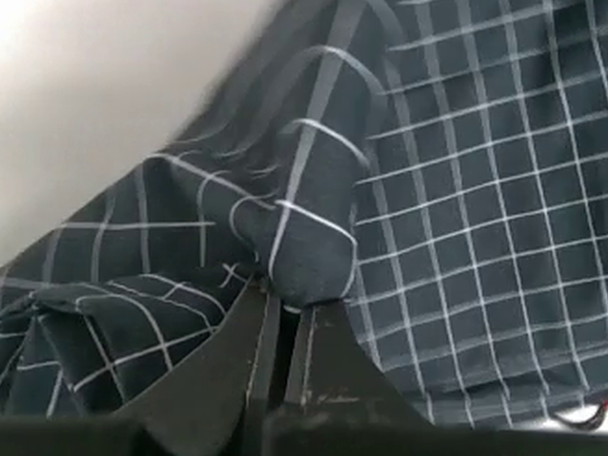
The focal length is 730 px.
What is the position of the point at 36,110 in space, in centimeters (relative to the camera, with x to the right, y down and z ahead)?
(-11.6, -5.1, 31.8)

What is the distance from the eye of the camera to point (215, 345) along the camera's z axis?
10.6 centimetres

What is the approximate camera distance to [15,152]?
0.32 m

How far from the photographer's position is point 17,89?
0.31 m

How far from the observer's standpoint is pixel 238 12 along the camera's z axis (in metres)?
0.38

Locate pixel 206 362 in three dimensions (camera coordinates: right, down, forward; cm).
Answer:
(-1.3, 1.8, 9.9)

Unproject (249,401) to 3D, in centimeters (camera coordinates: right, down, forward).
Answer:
(-0.6, 2.0, 8.6)

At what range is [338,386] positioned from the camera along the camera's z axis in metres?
0.09

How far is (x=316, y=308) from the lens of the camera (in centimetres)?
12.6

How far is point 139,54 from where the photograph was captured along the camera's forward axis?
34.5 centimetres

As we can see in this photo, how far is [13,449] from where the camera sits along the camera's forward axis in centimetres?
3.4

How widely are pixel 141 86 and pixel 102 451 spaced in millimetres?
325

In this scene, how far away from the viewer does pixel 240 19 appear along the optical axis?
37.8 cm
